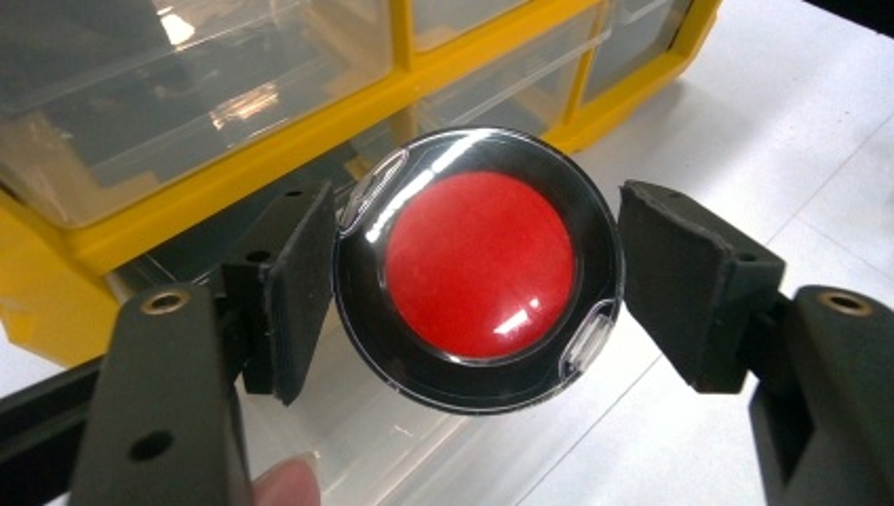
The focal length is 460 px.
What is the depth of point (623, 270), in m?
0.091
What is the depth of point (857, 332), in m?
0.064
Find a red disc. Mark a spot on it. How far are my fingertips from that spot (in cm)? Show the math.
Where the fingertips would meet: pixel (467, 233), depth ≈ 10.8 cm
Red disc: pixel (479, 258), depth ≈ 9.2 cm
Ahead = object depth − fingertip depth = 9.2 − 10.8 = -1.6 cm
Right of the fingertips ≈ 0.2 cm
Down from the fingertips ≈ 0.6 cm
Straight-line distance = √(ahead² + right² + down²) = √((-1.6)² + 0.2² + 0.6²) = 1.7 cm
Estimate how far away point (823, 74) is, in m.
0.367
